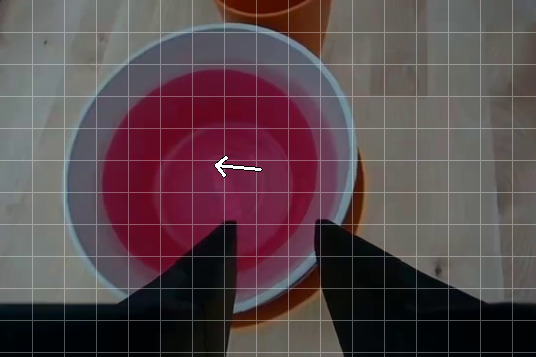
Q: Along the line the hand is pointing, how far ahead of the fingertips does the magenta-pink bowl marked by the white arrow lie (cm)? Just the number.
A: 11.1
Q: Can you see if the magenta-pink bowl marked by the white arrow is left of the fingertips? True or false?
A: true
